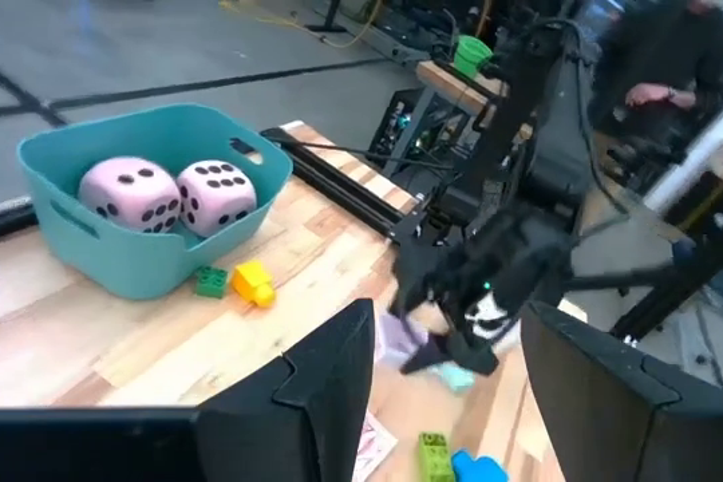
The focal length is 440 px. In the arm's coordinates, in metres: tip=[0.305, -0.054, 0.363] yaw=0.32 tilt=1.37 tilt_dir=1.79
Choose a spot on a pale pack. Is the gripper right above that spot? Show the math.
Pale pack: at (391, 340)
Where the gripper would land: below the image
Offset right in the image ≈ 0.090 m
Offset up in the image ≈ 0.256 m
Image right, in the arm's axes = (cos(yaw), sin(yaw)) = (cos(0.32), sin(0.32)) = (0.949, 0.315)
Image up, in the arm's axes = (-sin(yaw), cos(yaw)) = (-0.315, 0.949)
Move = offset right × image right + offset up × image up = 0.090 × (0.949, 0.315) + 0.256 × (-0.315, 0.949) = (0.005, 0.271) m
Goal = tip + move = (0.305, -0.054) + (0.005, 0.271) = (0.310, 0.217) m
Distance to move = √(0.005² + 0.271²) = 0.271 m
Lined up (within 0.02 m)? 0.271 ≥ 0.02, so no
